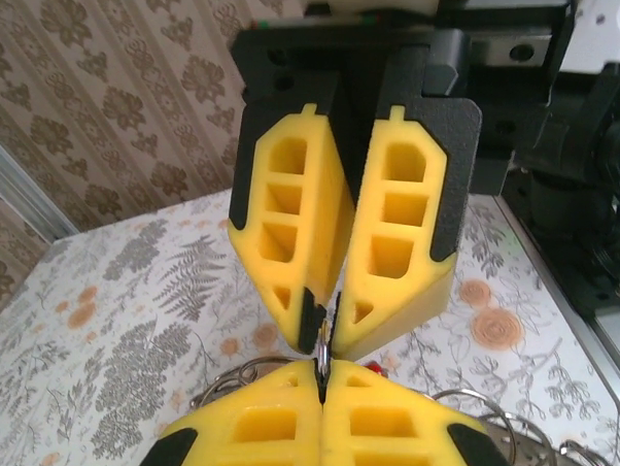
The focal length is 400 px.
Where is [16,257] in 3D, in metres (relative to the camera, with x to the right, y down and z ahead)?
(-0.508, 0.042, 0.694)

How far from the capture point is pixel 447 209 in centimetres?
9.5

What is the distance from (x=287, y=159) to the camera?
0.385 ft

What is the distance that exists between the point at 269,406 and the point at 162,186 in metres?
0.711

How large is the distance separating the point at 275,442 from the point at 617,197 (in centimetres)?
37.5

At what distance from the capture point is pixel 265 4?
1.745ft

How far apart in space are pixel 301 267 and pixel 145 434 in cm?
34.1

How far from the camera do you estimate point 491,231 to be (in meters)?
0.404

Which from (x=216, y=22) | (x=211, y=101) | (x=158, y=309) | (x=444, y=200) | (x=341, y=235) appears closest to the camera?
(x=444, y=200)

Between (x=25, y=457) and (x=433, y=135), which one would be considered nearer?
(x=433, y=135)

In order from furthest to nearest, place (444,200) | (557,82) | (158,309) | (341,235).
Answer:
(158,309), (557,82), (341,235), (444,200)

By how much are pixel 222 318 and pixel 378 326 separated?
14.47 inches

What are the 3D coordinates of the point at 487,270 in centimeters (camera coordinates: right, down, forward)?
(16.5, 3.5, 37.0)

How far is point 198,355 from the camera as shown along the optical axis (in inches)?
16.15

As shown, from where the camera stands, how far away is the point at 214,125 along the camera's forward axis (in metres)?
0.644

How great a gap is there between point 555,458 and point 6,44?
2.557 ft

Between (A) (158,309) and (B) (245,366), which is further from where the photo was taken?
(A) (158,309)

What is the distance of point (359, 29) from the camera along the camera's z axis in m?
0.113

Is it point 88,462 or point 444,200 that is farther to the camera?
point 88,462

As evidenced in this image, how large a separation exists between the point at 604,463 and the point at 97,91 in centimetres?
71.8

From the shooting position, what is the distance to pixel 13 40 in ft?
1.860

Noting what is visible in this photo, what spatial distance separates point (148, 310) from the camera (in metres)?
0.490

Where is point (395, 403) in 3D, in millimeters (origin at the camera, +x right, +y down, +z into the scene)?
(15, 30, 70)
